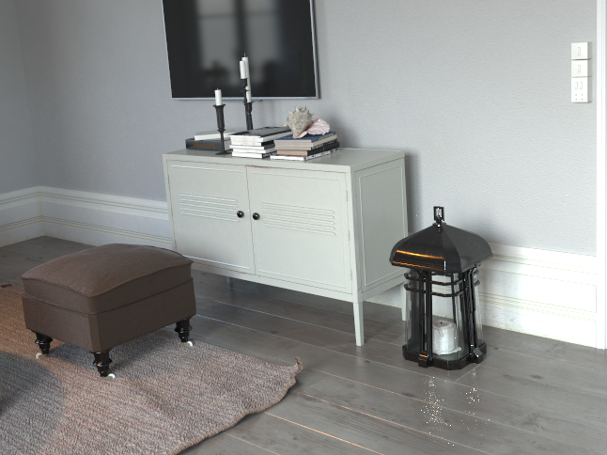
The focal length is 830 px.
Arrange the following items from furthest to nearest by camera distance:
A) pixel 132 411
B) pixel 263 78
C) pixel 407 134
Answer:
1. pixel 263 78
2. pixel 407 134
3. pixel 132 411

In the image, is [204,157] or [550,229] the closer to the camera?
[550,229]

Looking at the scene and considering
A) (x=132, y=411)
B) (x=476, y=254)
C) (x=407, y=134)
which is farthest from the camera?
(x=407, y=134)

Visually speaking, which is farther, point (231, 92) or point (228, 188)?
point (231, 92)

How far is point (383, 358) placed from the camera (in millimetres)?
3348

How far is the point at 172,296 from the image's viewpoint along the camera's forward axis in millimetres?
3417

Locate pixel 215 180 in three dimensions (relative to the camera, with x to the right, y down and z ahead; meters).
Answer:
(-0.41, -0.21, 3.83)

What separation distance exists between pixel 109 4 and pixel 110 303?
237cm

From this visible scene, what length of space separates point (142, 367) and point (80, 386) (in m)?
0.27

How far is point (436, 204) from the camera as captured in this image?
12.2ft

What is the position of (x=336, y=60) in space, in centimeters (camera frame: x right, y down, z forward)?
(15, -77, 387)

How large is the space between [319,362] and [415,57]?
135 cm

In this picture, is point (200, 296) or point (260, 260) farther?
point (200, 296)

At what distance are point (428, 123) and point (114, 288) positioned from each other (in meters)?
1.51

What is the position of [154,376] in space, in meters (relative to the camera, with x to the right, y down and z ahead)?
(-0.59, 0.59, 3.26)

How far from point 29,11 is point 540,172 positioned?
3.65 meters

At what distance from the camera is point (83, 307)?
3.16m

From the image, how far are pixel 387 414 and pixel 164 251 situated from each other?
1211 millimetres

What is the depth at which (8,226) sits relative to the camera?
18.4 ft

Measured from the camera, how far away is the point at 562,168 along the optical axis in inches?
130

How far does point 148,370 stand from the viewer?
332 cm

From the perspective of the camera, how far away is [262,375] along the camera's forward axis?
3.22 metres

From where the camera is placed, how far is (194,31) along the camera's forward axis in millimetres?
4387
